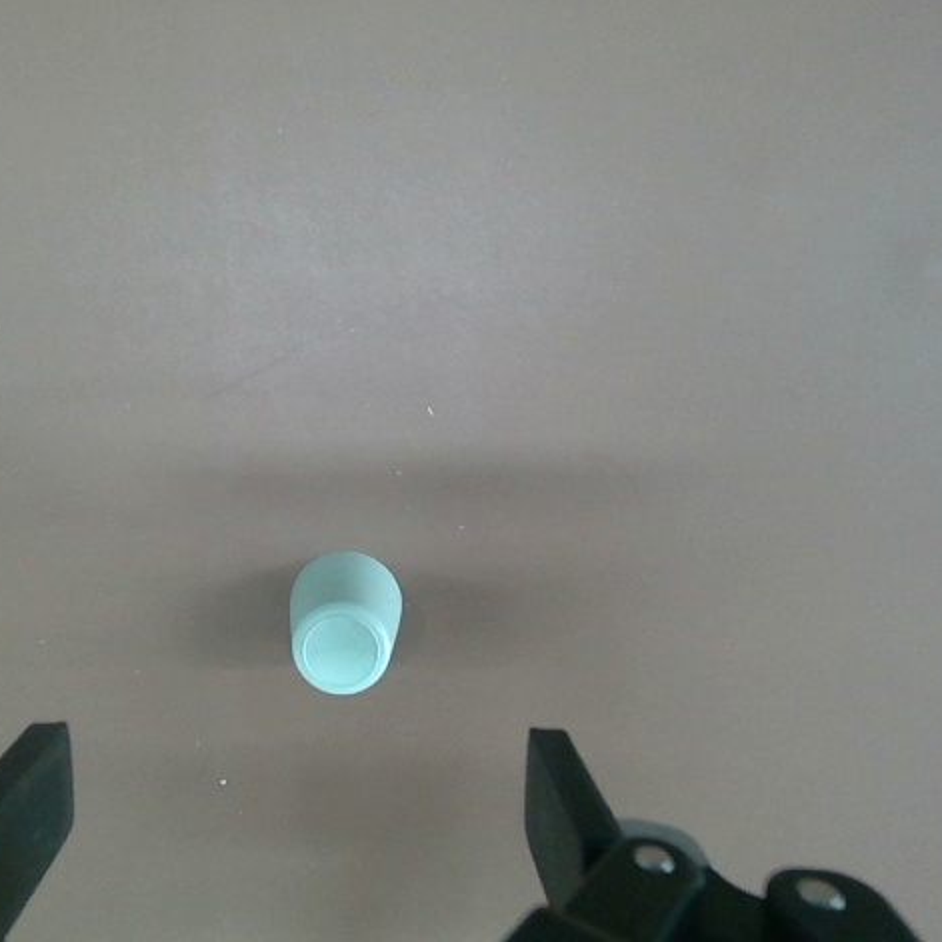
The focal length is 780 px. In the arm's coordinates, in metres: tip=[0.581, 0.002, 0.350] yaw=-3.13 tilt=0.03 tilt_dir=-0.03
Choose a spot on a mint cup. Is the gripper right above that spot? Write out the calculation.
Mint cup: pixel (349, 627)
Where the gripper would land: (351, 494)
Error right in the image ~ 0.000 m
Error up in the image ~ -0.062 m
Image right, in the arm's axes = (cos(yaw), sin(yaw)) = (cos(-3.13), sin(-3.13)) = (-1.000, -0.012)
Image up, in the arm's axes = (-sin(yaw), cos(yaw)) = (0.012, -1.000)
Move = error right * image right + error up * image up = 0.000 * (-1.000, -0.012) + (-0.062) * (0.012, -1.000) = (-0.001, 0.062) m
New position = tip + move = (0.581, 0.002) + (-0.001, 0.062) = (0.580, 0.064) m
Length of the move = sqrt((-0.001)**2 + 0.062**2) = 0.062 m
Lined up (within 0.02 m)? 0.062 >= 0.02, so no
